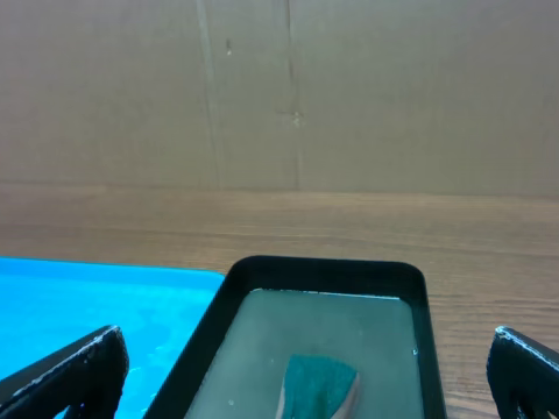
Question: in my own camera frame should I move up or down so I'm pointing straight at the green sponge at 323,380
Answer: down

Question: What's the remaining forward stroke to the light-blue plate at 20,306? Give it in cm. Number only.
Answer: 24.9

Question: side-to-side offset of the light-blue plate at 20,306 from fingertips
Give it in cm. Number only. Count right as positive.
Answer: -31.0

Question: Quick check: fingertips to the green sponge at 323,380, along the approach axis, how far? Give it in cm. Number only.
Answer: 12.1

Question: Which way is the green sponge at 323,380 from the gripper, left or right?
Answer: right

